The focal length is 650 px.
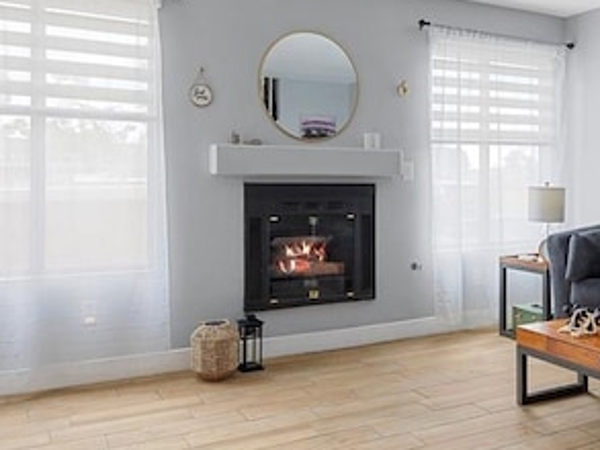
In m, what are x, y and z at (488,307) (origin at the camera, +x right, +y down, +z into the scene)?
(1.41, 0.61, 4.82)

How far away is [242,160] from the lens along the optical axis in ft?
12.7

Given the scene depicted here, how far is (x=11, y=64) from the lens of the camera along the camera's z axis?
341cm

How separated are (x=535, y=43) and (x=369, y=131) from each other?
1644 mm

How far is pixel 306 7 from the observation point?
13.6ft

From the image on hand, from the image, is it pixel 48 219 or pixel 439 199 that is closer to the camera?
pixel 48 219

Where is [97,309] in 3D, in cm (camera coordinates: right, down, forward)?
(-108, 45, 367)

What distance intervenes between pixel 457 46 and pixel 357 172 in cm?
129

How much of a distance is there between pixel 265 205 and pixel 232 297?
59cm

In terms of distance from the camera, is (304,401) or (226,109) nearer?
(304,401)

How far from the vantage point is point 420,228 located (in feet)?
15.0

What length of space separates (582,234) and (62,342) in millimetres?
3043

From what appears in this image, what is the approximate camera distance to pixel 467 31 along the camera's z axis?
4616 mm

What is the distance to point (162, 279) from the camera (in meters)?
3.80

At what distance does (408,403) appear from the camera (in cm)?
323

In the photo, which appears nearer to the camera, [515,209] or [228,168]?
[228,168]

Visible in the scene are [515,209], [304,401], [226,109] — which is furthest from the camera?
[515,209]

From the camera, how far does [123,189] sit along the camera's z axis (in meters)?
3.69

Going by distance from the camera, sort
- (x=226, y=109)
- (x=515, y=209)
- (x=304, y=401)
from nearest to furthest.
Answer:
(x=304, y=401) < (x=226, y=109) < (x=515, y=209)

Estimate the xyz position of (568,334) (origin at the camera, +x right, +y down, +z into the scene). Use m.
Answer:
(1.25, 0.51, 2.98)

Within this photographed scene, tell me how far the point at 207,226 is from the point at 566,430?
2235 mm

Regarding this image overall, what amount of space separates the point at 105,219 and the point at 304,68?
1538 mm

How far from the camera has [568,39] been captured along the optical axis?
505 centimetres
